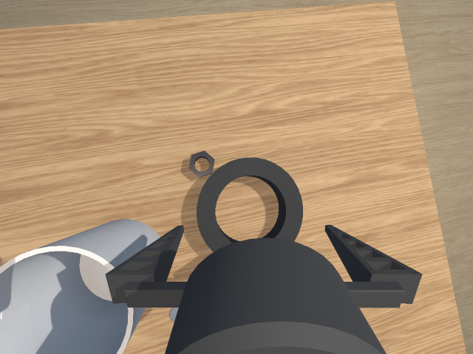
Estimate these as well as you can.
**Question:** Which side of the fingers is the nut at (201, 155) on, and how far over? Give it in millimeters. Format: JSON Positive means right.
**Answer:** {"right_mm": -52}

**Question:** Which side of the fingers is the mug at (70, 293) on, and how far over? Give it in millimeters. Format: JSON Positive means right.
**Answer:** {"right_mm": -166}

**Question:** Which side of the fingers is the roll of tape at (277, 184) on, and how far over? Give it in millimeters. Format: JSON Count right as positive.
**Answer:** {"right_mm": 30}

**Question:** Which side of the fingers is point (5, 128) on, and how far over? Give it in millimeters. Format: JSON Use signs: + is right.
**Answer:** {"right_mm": -250}

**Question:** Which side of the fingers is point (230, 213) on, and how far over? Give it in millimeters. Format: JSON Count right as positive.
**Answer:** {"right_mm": -20}

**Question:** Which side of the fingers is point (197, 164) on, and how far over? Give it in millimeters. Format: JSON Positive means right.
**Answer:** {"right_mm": -58}

